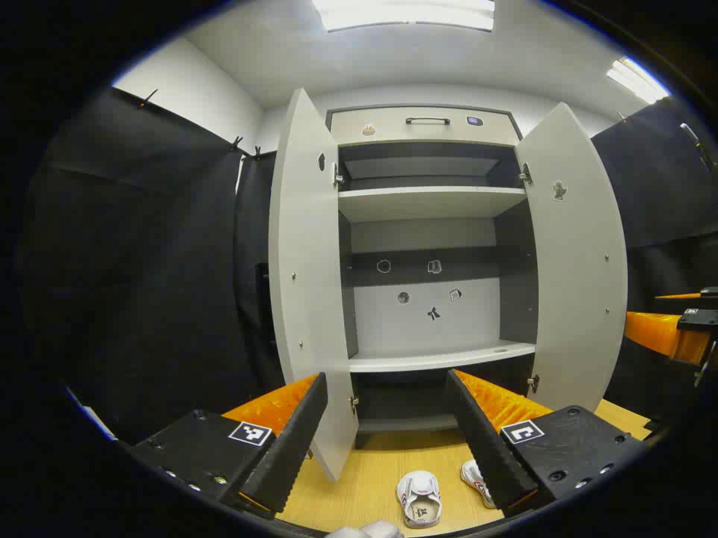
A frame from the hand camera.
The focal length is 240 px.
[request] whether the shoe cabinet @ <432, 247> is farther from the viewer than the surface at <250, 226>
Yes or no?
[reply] no
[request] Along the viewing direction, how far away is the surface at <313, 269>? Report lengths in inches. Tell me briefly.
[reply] Depth: 13.9 inches.
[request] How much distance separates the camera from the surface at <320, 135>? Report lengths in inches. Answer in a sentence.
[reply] It's about 15.1 inches away.
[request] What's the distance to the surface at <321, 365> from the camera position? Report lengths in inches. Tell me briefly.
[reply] Roughly 13.4 inches from the viewpoint.
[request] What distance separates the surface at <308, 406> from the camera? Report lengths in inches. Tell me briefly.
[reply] Looks like 4.3 inches.
